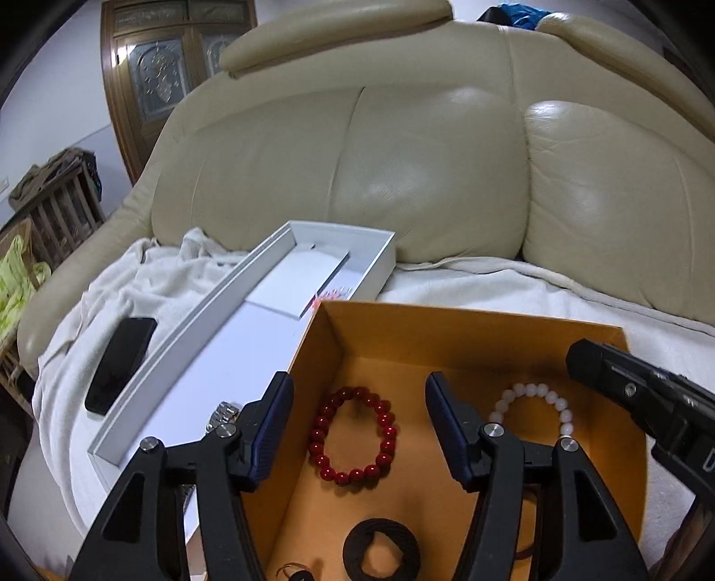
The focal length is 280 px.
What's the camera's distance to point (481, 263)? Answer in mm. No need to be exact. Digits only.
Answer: 279
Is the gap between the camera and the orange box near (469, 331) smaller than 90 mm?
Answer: No.
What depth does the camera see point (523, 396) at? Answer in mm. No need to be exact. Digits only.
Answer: 158
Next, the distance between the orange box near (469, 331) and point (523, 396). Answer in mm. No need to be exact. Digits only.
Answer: 66
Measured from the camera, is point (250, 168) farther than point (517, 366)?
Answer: Yes.
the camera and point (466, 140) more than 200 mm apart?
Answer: Yes.
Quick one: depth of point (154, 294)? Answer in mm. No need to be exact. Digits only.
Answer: 305
